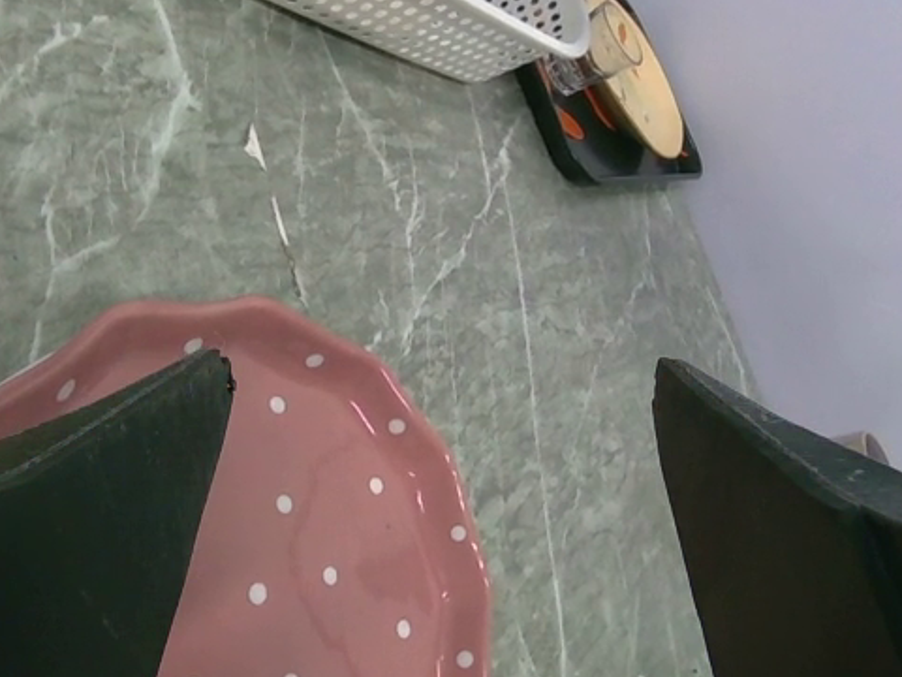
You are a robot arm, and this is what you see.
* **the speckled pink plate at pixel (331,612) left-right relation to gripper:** left
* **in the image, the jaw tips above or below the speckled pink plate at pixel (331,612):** above
